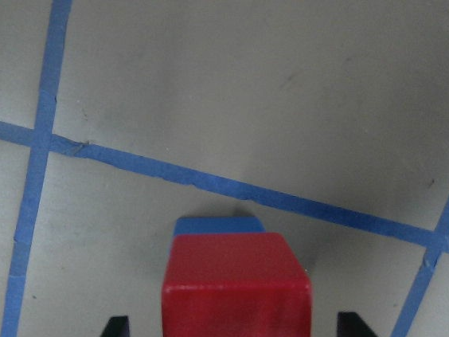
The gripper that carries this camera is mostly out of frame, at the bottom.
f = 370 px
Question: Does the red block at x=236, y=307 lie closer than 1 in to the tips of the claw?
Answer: no

